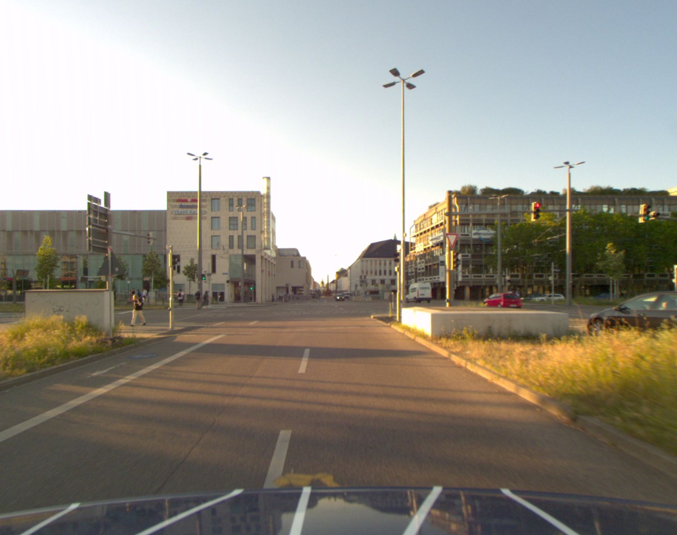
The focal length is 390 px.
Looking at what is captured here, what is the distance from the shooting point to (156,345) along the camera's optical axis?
463 inches

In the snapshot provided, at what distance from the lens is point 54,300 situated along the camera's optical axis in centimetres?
1206

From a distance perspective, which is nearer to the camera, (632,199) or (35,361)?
(35,361)

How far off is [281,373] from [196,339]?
7030 mm

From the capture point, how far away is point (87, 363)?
838cm

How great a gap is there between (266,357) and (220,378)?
7.08 ft

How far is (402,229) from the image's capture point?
23.6 m

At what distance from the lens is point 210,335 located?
569 inches

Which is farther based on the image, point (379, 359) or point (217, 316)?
point (217, 316)

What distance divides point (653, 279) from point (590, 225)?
1007 inches

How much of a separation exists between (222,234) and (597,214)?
67516 millimetres

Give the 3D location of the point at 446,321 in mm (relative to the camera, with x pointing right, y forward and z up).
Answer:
(2882, 10702, -1506)

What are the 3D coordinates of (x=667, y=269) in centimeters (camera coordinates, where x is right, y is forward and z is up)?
(6729, 8590, -87)

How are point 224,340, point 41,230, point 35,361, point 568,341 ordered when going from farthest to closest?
point 41,230, point 224,340, point 568,341, point 35,361

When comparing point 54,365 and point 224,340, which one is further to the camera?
point 224,340

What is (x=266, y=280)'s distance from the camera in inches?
3054

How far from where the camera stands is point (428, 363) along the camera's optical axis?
333 inches

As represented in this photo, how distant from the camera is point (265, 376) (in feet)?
24.1

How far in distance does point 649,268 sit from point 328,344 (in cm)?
8003

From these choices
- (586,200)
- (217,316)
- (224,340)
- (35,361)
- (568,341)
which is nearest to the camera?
(35,361)

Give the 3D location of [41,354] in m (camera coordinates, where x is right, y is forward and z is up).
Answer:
(-6.86, 8.22, -2.01)

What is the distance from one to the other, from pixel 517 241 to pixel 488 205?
10851 millimetres

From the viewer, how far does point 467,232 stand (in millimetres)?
79236
